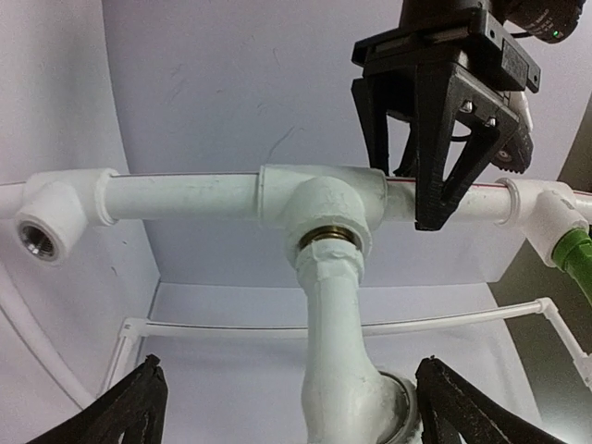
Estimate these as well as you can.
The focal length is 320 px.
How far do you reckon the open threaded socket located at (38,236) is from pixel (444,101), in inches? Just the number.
8.5

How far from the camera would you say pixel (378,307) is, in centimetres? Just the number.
76.3

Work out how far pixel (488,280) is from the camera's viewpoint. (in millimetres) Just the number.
842

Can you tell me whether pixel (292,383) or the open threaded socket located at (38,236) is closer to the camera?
open threaded socket located at (38,236)

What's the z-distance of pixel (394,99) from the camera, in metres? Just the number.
0.161

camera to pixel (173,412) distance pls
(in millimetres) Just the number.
515

